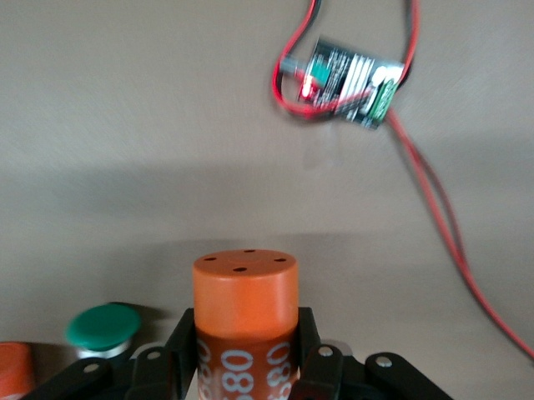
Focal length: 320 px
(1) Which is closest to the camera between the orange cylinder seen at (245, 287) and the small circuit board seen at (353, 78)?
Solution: the orange cylinder
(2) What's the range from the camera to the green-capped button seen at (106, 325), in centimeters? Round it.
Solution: 19 cm
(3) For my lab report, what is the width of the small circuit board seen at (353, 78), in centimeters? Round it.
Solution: 5 cm
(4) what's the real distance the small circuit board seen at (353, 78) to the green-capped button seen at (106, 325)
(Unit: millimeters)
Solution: 202 mm
